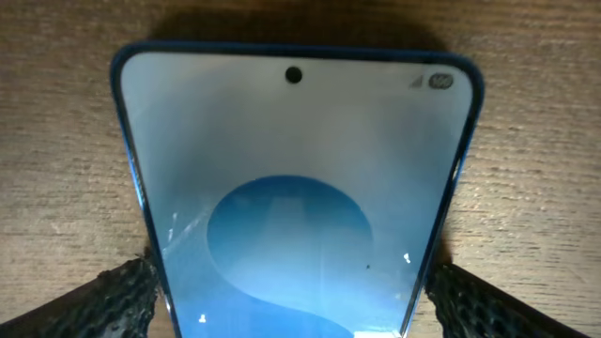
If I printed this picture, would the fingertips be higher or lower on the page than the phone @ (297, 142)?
lower
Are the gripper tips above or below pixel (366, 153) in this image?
below
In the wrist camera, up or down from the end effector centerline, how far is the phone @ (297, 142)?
up: 48 millimetres
